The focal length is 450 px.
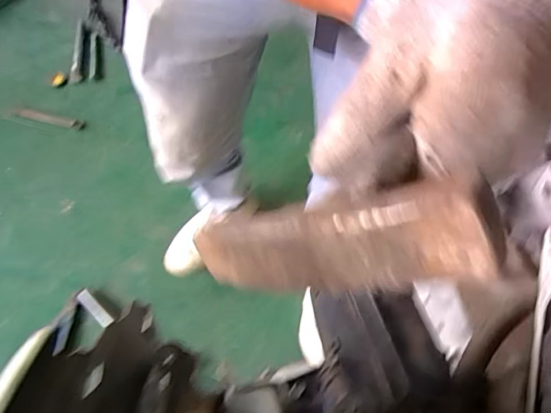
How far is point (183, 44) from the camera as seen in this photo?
1.775 ft

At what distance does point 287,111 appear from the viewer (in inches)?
53.93

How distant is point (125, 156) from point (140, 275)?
0.405m

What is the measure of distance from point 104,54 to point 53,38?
0.228m

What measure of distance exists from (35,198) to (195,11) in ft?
3.102

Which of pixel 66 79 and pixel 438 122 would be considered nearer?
pixel 438 122

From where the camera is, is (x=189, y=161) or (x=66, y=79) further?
(x=66, y=79)

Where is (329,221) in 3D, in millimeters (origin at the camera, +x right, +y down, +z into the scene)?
(14, 4, 116)

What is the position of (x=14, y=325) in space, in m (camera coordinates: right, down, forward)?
(-0.604, 0.276, 1.048)

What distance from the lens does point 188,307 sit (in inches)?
41.75

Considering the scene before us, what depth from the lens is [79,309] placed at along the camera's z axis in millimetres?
1051

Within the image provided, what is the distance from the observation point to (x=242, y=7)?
1.736 feet

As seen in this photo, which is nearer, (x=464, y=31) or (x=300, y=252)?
(x=300, y=252)

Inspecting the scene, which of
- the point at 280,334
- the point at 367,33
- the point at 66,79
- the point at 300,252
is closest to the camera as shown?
the point at 300,252

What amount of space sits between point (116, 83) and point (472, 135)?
4.941ft

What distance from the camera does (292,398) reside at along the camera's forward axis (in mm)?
394

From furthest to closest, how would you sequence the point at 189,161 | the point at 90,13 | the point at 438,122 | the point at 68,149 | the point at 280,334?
the point at 90,13 > the point at 68,149 > the point at 280,334 > the point at 189,161 > the point at 438,122

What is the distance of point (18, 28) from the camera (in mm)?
1665

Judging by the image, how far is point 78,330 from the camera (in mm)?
1017

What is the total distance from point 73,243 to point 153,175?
0.273 metres

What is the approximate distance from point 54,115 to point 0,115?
0.545 ft

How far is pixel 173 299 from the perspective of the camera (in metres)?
1.064

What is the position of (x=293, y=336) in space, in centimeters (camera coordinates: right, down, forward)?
(3.9, 28.6, 99.2)
